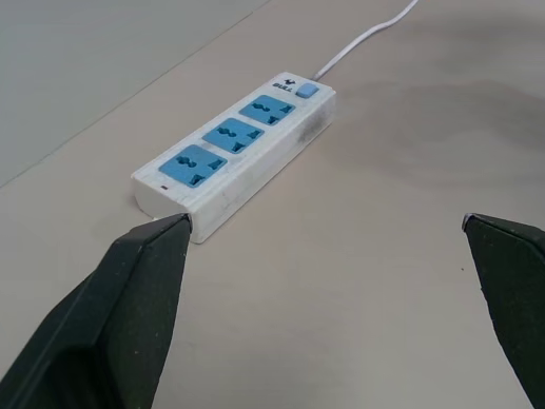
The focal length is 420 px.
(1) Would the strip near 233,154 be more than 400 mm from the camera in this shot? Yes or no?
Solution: No
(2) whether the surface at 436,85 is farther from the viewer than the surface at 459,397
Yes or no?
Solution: Yes
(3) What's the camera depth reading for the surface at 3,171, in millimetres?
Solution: Somewhere near 307 mm.
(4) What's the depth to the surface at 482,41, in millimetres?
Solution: Somewhere near 467 mm.
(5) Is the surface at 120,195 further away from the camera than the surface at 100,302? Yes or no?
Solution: Yes
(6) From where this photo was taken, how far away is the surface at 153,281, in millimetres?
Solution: I'd say 78 mm.
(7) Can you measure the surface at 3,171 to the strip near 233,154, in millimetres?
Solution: Best guess: 172 mm.
